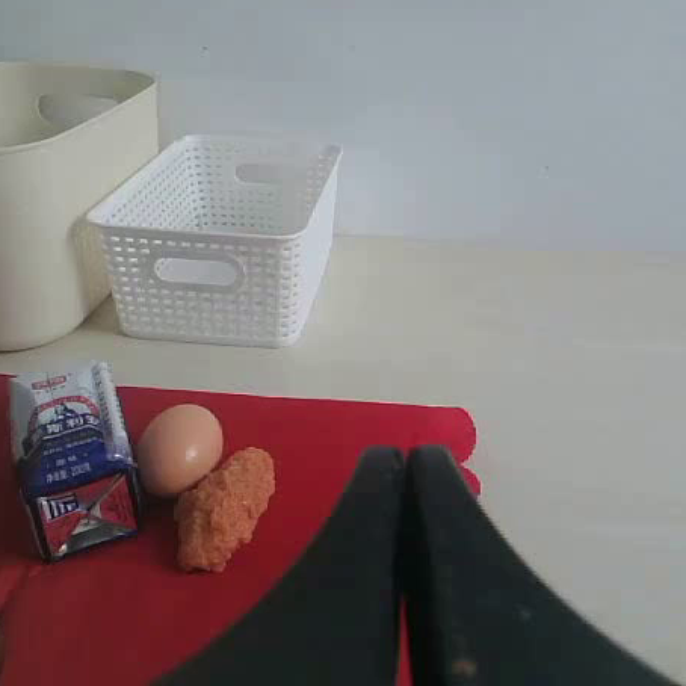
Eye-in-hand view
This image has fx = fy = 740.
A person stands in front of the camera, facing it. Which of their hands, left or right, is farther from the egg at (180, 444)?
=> left
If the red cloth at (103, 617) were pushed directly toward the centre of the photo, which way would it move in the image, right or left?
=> right
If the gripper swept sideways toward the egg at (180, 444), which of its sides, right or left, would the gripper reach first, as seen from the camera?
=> right
